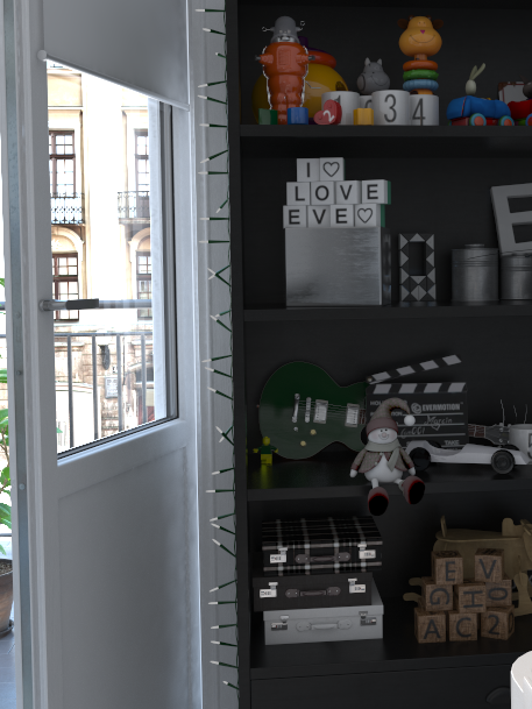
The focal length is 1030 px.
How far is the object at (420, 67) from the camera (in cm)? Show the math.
Edge pixels: (420, 15), (420, 125)
True size ~ 19.7 cm
Size in the image = 125 - 15 = 110 px
Distance from the camera = focal length * true size / size in the image = 1030 * 19.7 / 110 = 184.5 cm
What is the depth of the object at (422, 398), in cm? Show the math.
Edge pixels: (365, 400), (467, 400)
True size ~ 19.9 cm
Size in the image = 467 - 365 = 102 px
Distance from the camera = focal length * true size / size in the image = 1030 * 19.9 / 102 = 201.0 cm
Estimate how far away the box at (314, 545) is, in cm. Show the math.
Edge pixels: (261, 548), (382, 542)
True size ~ 22.6 cm
Size in the image = sqrt((382 - 261)**2 + (548 - 542)**2) = 121 px
Distance from the camera = focal length * true size / size in the image = 1030 * 22.6 / 121 = 192.4 cm
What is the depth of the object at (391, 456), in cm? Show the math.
Edge pixels: (394, 398), (410, 504)
True size ~ 18.2 cm
Size in the image = sqrt((410 - 394)**2 + (504 - 398)**2) = 107 px
Distance from the camera = focal length * true size / size in the image = 1030 * 18.2 / 107 = 175.2 cm
